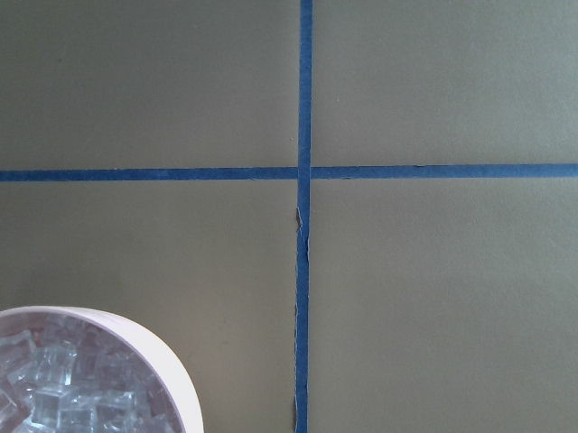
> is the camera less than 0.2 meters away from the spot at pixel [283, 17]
nope
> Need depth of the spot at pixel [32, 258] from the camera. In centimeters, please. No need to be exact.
I'd estimate 37 centimeters.
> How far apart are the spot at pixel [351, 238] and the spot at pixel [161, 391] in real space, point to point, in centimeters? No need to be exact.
It's about 18 centimeters.
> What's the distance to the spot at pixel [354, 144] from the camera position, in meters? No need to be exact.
That's 0.34 meters.
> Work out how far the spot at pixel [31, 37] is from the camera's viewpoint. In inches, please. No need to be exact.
The spot at pixel [31, 37] sits about 15 inches away.
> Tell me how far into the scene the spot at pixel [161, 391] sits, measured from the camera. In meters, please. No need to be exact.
Roughly 0.30 meters from the viewpoint.
